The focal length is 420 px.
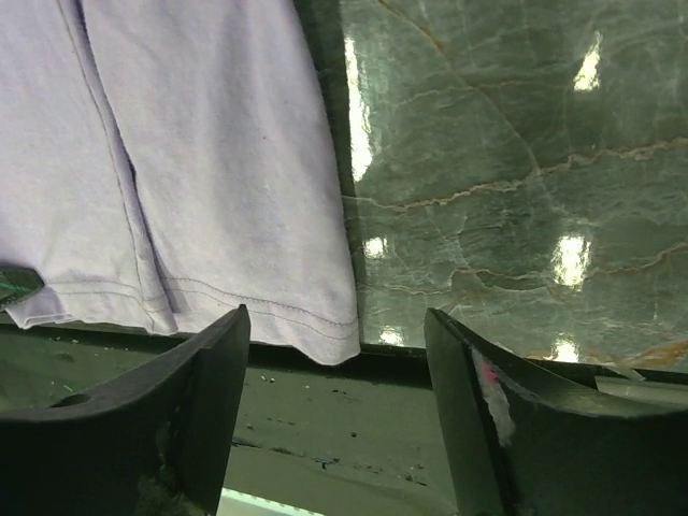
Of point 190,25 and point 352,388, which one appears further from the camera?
point 352,388

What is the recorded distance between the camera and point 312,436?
0.233 meters

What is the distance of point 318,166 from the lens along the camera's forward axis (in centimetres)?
15.0

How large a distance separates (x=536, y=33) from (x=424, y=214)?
6.4cm

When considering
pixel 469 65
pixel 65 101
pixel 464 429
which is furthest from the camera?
pixel 65 101

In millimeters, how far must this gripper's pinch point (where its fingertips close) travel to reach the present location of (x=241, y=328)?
33

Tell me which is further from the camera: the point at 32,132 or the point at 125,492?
the point at 32,132

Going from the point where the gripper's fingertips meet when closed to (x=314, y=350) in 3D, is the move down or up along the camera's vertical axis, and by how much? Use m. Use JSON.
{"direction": "down", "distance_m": 0.019}

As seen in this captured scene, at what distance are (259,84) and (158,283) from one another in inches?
4.60

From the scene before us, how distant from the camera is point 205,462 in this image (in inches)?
3.97

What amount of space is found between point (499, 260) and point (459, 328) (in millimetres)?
42

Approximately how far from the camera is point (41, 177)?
21.5cm

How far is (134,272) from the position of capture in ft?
0.717

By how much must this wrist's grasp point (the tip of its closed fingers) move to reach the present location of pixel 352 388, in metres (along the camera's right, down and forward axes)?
(0.007, 0.043, 0.058)

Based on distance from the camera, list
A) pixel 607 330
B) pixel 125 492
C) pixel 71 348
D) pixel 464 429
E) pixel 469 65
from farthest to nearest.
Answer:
pixel 71 348, pixel 607 330, pixel 469 65, pixel 464 429, pixel 125 492

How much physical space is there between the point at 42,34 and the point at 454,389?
205 mm

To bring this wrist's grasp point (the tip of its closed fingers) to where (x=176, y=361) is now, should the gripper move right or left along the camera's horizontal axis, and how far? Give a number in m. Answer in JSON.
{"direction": "left", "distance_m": 0.036}

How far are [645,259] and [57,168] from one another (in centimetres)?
25.4

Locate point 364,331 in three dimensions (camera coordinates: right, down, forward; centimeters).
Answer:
(1.0, 3.2, 18.8)

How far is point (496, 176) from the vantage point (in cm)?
13.7

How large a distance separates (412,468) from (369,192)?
147 mm

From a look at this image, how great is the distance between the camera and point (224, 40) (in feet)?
0.463

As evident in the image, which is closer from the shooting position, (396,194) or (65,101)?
(396,194)

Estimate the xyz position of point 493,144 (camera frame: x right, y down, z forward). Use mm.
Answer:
(48, -36, 132)

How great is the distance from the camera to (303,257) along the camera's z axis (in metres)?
0.169

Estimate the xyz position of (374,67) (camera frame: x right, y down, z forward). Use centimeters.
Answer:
(1.1, -6.2, 13.4)

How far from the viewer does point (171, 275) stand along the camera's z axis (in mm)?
210
